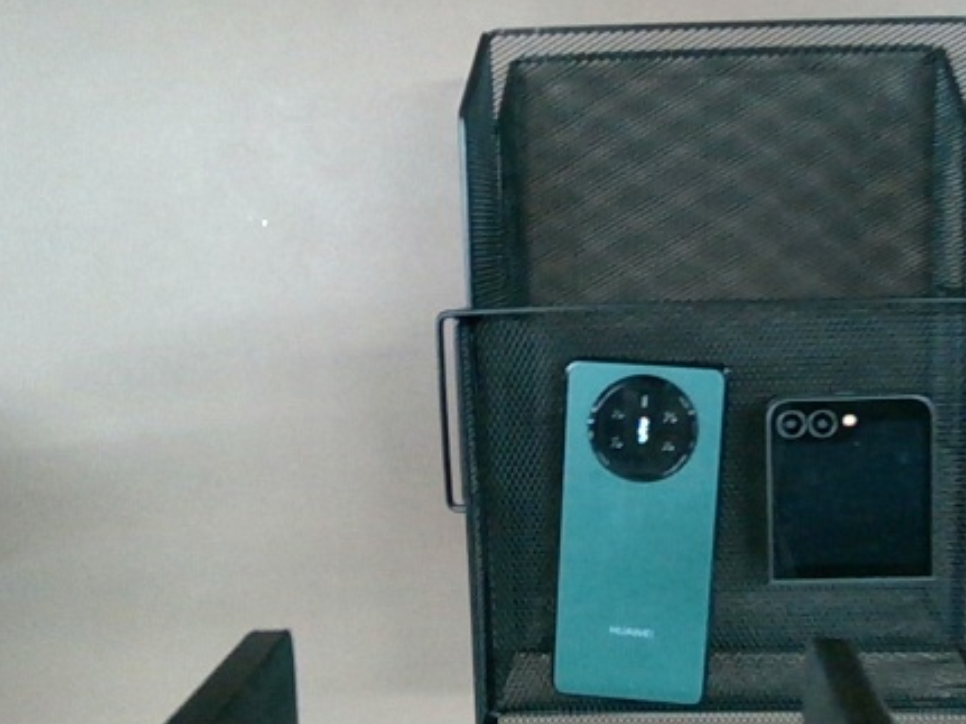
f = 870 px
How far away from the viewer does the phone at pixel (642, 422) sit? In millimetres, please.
It's about 380 millimetres away.
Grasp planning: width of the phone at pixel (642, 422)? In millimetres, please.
Approximately 68 millimetres.
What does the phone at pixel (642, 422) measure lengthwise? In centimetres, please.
around 15.3 centimetres
